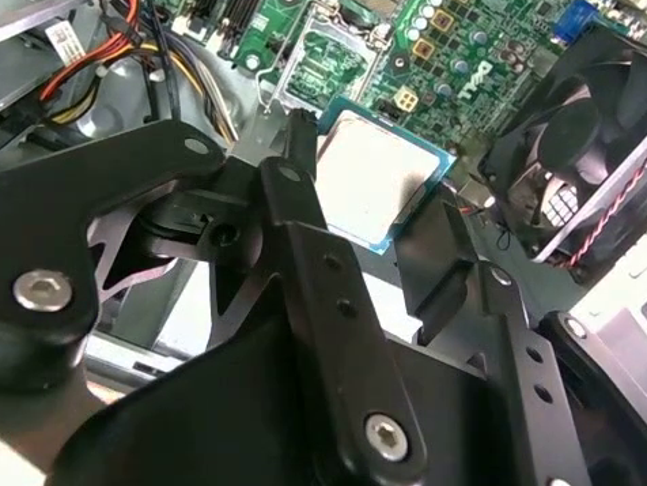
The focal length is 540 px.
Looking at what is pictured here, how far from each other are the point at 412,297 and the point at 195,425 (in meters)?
0.083

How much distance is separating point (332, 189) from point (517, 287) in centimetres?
5.5

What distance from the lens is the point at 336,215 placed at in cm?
15.2

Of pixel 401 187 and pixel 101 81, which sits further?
pixel 101 81

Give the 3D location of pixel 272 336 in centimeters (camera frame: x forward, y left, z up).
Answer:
(8.0, 0.7, -1.4)

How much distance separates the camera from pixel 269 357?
0.251 ft

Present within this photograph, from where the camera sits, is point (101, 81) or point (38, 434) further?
point (101, 81)

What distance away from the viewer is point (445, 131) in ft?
1.119

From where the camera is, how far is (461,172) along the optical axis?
0.341m

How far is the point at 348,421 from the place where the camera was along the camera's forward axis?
2.51 inches

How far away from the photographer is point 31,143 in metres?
0.338

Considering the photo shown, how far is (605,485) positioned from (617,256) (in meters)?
0.133

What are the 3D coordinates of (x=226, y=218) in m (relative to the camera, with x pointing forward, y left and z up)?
(0.108, 0.019, 0.005)

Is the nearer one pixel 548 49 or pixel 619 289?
pixel 619 289

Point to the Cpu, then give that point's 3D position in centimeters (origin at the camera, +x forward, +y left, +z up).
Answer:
(374,173), at (14.5, -1.4, 1.9)

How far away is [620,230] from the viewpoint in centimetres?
21.0

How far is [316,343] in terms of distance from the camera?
73 mm

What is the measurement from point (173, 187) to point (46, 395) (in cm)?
4.4
